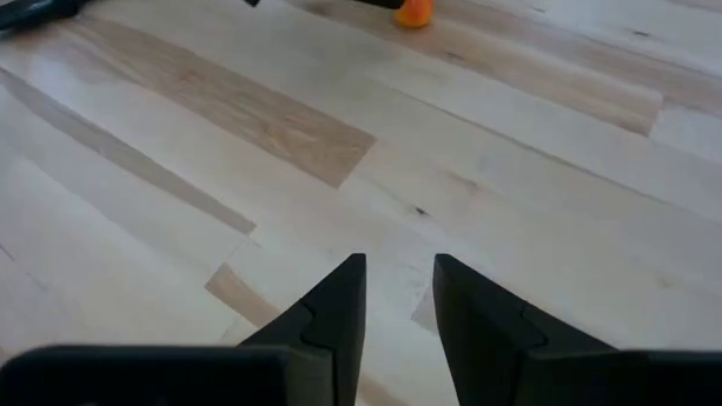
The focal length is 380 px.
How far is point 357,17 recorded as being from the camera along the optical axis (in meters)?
0.313

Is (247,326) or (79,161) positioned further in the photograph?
(79,161)

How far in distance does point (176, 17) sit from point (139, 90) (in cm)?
8.7

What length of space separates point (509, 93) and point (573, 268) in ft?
0.419

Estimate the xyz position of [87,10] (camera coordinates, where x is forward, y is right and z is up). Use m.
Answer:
(0.338, -0.240, 0.170)

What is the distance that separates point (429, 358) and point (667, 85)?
0.815 ft

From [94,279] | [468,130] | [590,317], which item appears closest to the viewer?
[590,317]

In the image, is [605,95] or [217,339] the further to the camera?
[605,95]

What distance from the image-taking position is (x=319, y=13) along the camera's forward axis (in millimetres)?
318

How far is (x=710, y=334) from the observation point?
176 millimetres

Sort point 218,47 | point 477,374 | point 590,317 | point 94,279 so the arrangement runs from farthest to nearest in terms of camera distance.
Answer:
point 218,47
point 94,279
point 590,317
point 477,374

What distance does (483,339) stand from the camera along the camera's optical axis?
0.071 metres

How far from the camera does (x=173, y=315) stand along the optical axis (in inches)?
7.63

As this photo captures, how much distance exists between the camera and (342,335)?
64 mm

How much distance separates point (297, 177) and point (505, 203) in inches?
4.86

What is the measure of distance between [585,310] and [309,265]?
14.0cm

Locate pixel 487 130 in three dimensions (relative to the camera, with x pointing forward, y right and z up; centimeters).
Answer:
(24.6, 8.1, 4.7)

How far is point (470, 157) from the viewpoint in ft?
0.772

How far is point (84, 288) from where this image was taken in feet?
0.670

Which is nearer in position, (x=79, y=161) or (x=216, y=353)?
(x=216, y=353)

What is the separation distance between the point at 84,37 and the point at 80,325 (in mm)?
250

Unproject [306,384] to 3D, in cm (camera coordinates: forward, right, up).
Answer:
(4.3, -0.6, -2.0)

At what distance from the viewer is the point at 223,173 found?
0.239m
